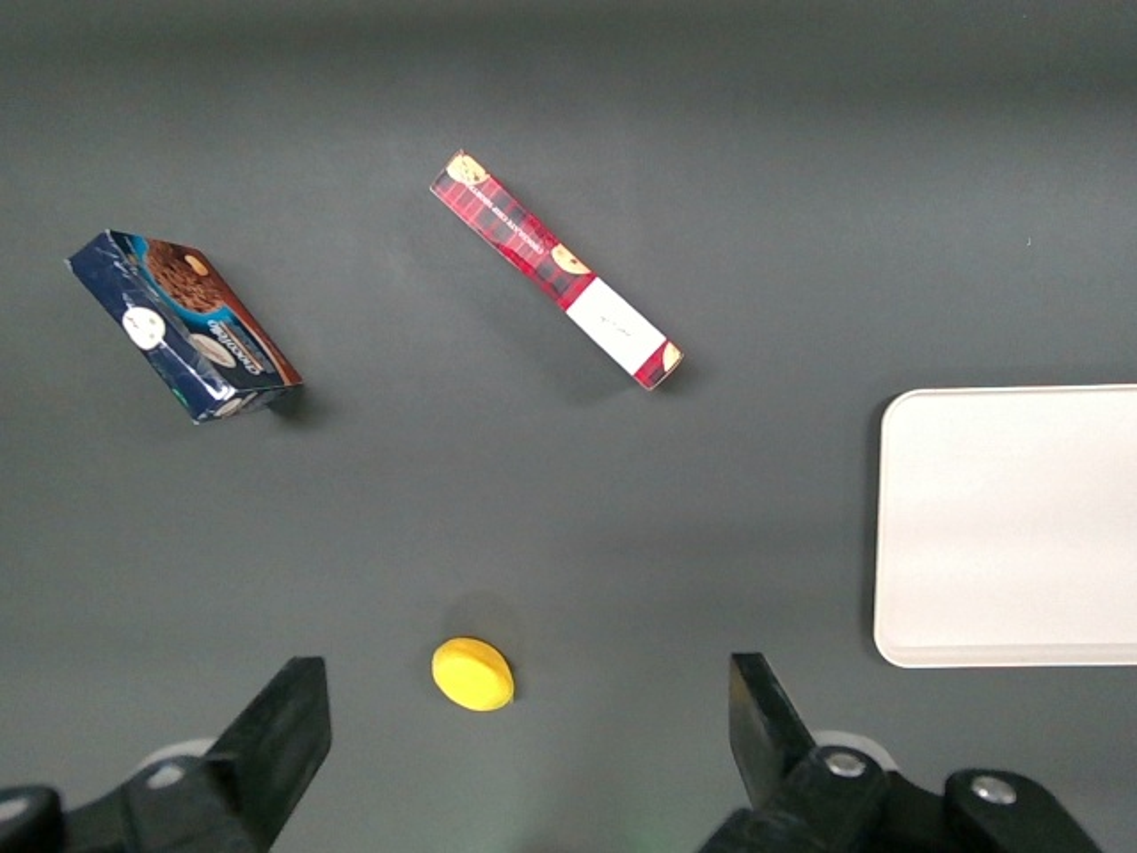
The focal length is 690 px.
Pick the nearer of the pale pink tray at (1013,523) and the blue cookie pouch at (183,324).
the blue cookie pouch
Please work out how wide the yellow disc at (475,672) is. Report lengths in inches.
3.0 in
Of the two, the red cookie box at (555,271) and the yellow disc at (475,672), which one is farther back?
the yellow disc
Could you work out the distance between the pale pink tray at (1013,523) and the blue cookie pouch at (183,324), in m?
0.718 m
